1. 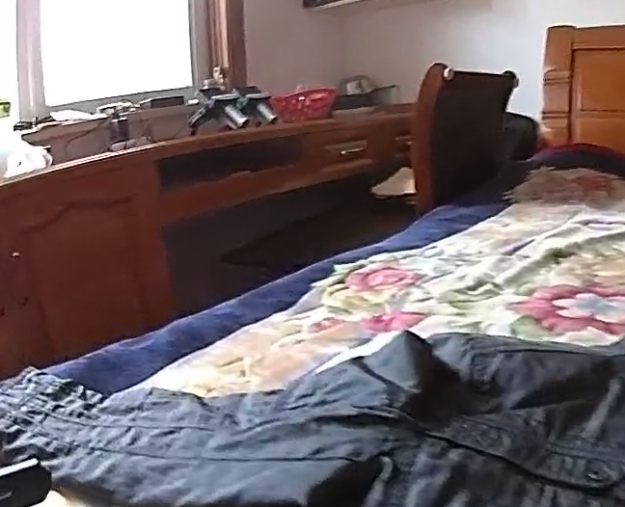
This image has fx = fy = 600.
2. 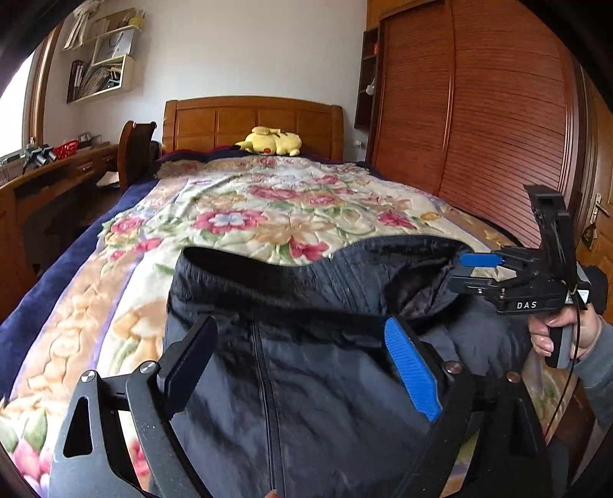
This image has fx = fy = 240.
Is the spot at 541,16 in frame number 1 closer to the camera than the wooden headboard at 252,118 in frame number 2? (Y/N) N
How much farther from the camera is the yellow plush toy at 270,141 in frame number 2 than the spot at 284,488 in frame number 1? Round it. 1.2 m
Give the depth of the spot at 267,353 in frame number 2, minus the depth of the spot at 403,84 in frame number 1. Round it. -1.9 m
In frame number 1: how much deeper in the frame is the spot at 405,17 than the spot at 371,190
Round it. around 0.4 m
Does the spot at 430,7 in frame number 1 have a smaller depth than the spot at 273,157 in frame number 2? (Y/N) N
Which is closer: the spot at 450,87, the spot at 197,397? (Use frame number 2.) the spot at 197,397
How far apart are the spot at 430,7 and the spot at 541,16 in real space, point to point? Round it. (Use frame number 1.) around 0.4 m
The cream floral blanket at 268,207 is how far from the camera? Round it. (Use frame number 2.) around 0.7 m
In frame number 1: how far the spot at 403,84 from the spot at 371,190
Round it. around 0.7 m
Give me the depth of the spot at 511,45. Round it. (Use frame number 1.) around 1.9 m
